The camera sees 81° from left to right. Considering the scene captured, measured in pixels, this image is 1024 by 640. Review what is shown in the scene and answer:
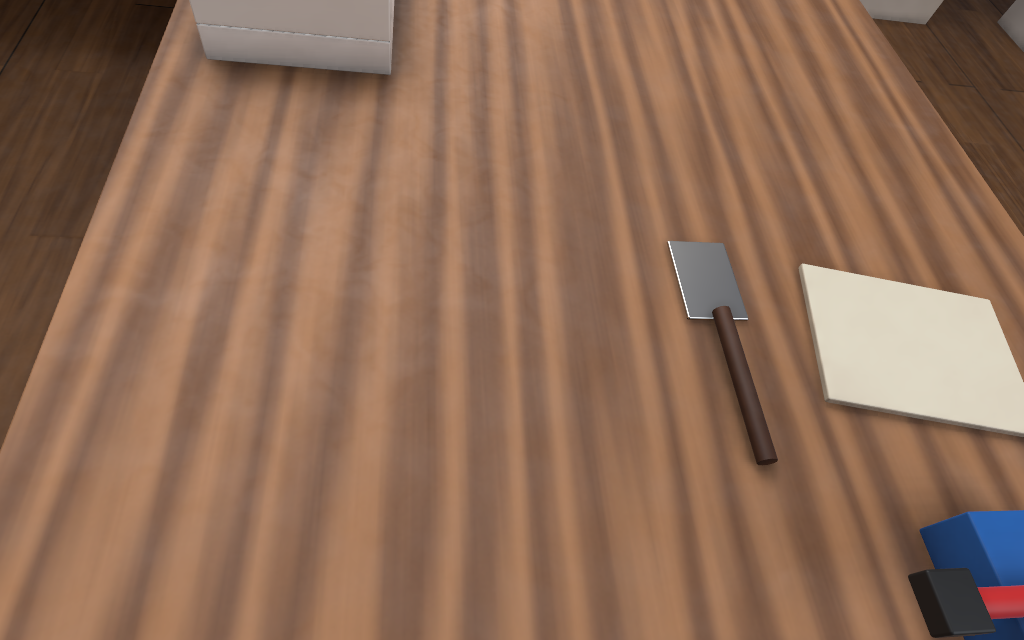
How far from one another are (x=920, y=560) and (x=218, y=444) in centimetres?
52.0

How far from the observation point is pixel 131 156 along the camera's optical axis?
547mm

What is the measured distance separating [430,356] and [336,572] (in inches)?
6.71

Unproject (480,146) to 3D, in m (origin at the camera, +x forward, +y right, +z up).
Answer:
(0.625, -0.033, 0.180)

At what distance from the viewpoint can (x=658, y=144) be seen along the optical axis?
672 millimetres

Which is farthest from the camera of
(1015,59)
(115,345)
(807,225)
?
(1015,59)

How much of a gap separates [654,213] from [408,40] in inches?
14.03

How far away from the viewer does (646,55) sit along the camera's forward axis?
2.509 feet

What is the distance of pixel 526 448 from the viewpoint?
0.453 m

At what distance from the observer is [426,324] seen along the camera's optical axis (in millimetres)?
498

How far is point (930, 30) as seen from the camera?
2.767m

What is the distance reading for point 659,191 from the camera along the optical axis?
63.0 cm

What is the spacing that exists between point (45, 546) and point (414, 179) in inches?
15.69

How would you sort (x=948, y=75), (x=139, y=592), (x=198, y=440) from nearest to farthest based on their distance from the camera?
1. (x=139, y=592)
2. (x=198, y=440)
3. (x=948, y=75)

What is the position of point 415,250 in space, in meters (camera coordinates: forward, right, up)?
(0.538, -0.086, 0.062)

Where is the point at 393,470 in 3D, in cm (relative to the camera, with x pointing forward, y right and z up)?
(42.8, -8.4, -10.7)

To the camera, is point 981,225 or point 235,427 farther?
point 981,225

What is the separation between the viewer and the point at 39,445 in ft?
1.315

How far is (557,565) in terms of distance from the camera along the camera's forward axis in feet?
1.346

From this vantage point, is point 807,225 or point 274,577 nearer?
point 274,577

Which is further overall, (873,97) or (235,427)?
(873,97)

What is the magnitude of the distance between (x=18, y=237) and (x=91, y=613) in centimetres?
149.1

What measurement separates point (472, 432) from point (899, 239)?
51.5cm
